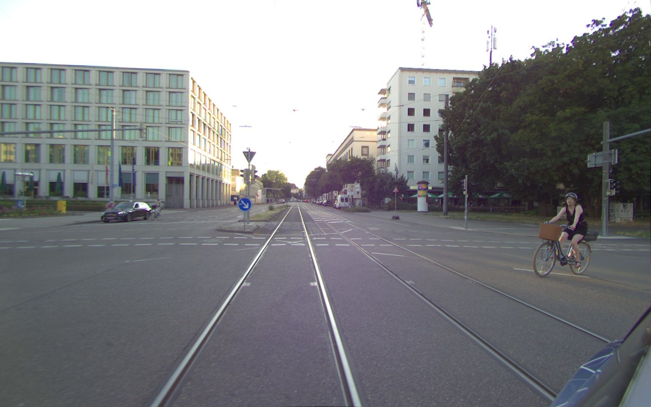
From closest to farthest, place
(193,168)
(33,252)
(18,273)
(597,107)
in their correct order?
(18,273) → (33,252) → (597,107) → (193,168)

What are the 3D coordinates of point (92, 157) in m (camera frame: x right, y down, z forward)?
(-38.19, -6.83, 56.22)

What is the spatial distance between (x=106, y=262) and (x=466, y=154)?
1251 inches

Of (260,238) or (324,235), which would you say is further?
(324,235)

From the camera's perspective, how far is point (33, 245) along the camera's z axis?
35.0 feet

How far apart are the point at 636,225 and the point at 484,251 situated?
22.6 meters

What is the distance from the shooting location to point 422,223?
83.9ft

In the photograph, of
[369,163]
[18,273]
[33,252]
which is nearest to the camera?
[18,273]

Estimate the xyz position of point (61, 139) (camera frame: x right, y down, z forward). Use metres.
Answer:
(-43.13, -9.52, 55.81)

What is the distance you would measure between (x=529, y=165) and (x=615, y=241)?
10.4 meters

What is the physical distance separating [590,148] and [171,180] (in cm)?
5819

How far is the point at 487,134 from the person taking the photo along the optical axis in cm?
2591

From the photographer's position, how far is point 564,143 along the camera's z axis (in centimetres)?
2326

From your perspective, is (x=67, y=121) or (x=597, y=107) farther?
(x=67, y=121)

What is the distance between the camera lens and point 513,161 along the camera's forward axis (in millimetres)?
25123

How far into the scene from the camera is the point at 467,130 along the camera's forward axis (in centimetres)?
2990

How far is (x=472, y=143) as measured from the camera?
27678 millimetres

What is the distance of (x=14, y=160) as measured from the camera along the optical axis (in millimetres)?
55553

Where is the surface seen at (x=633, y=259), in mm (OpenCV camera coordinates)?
(8795, 1618, 9476)

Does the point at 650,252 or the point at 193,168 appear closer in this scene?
the point at 650,252

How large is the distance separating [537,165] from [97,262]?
26384mm

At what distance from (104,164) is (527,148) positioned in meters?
60.5

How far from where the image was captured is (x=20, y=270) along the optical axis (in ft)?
21.8
